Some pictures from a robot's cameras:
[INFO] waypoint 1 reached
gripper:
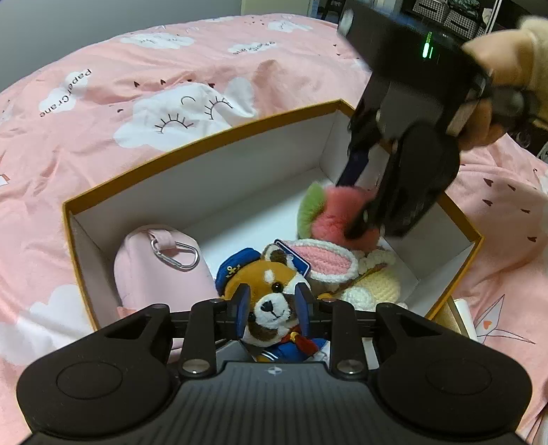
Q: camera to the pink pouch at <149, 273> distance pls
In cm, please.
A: 20.4 cm.
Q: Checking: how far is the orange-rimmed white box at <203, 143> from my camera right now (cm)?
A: 20.5 cm.
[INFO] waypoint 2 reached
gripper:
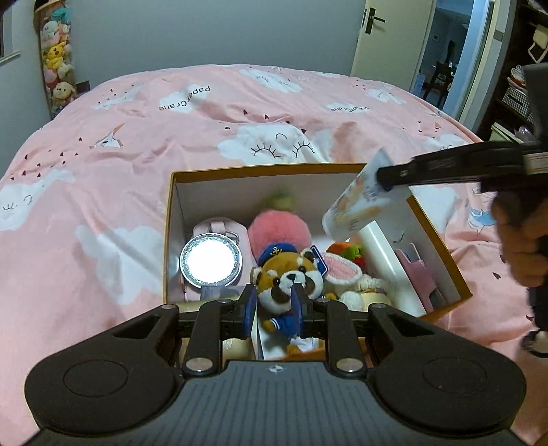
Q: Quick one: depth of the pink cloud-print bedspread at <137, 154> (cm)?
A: 43.0 cm.
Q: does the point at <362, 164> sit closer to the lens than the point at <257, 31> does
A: Yes.
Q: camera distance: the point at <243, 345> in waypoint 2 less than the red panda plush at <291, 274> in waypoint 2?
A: Yes.
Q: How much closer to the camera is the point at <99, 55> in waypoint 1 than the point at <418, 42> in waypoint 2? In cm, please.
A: 121.4 cm.
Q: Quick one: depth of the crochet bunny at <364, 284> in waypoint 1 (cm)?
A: 19.7 cm.
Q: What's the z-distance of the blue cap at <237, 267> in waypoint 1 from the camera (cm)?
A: 20.0 cm.
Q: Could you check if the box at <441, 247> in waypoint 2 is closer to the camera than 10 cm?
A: No.
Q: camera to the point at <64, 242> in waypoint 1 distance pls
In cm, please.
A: 20.3 cm.
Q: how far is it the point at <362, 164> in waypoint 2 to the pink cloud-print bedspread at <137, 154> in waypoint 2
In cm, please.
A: 40.3 cm.
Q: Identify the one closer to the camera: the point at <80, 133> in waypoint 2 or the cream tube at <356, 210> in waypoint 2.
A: The cream tube at <356, 210> in waypoint 2.
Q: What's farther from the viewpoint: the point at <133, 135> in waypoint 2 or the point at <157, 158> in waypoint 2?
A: The point at <133, 135> in waypoint 2.
